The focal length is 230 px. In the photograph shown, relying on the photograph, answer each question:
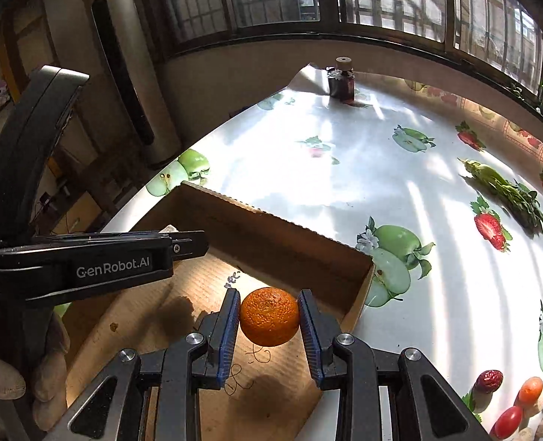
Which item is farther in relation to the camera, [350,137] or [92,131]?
[92,131]

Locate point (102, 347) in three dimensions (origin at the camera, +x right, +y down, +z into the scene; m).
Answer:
(-0.160, 0.117, 0.147)

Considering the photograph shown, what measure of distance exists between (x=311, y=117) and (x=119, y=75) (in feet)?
5.179

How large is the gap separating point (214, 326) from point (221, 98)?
1615mm

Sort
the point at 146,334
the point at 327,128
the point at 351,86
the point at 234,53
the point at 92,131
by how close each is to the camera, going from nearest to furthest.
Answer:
the point at 146,334 < the point at 327,128 < the point at 351,86 < the point at 234,53 < the point at 92,131

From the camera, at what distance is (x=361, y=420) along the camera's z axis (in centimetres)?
3.6

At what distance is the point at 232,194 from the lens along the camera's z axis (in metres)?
0.261

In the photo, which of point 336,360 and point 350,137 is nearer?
point 336,360

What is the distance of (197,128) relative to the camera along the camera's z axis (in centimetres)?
171.8

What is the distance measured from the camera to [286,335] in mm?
110

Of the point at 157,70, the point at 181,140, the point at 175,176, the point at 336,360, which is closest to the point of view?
the point at 336,360

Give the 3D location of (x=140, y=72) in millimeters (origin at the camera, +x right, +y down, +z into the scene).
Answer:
(-918, -1076, 1183)

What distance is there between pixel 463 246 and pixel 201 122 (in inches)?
72.43

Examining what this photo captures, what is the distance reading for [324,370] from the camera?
0.062 meters

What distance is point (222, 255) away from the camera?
0.664ft

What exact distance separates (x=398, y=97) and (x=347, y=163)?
30.9cm

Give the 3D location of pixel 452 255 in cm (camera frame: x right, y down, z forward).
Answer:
(18.1, 3.1, 17.3)

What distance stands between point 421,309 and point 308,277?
0.335ft

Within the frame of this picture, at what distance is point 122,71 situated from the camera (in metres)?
1.075

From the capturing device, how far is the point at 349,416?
0.038m

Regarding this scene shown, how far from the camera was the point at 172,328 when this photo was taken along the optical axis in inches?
6.27

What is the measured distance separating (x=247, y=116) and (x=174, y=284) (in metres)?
0.297

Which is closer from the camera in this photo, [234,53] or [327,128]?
[327,128]
